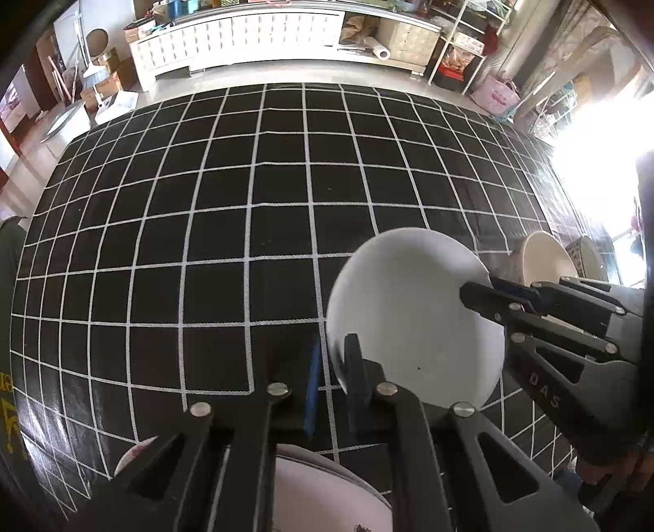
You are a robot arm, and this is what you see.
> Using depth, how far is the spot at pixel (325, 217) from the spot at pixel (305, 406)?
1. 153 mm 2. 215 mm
1
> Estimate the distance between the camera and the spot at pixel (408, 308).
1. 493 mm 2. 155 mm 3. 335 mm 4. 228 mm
2
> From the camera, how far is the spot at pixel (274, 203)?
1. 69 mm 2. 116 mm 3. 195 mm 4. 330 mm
3
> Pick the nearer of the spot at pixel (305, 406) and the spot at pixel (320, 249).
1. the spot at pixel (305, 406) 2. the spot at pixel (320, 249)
1
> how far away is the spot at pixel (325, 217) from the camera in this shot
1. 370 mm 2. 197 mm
2
